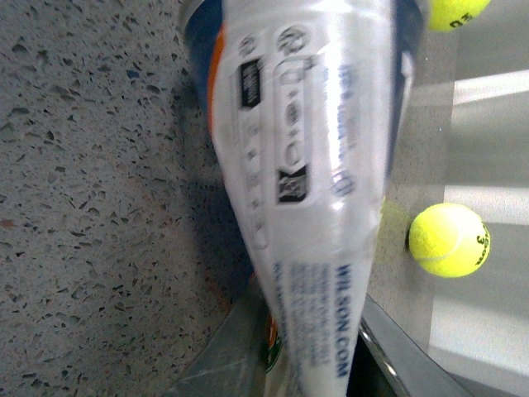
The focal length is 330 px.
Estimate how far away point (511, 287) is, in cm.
40.2
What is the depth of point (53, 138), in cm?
8.9
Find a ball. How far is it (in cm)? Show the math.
Location: (449, 236)
Endpoints: (449, 203), (449, 277)
Apparent span = 277 - 203 = 74 px
True span: about 6.5 cm
Depth = focal length * true span / apparent span = 330 * 6.5 / 74 = 29.0 cm
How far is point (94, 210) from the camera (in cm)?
9.8
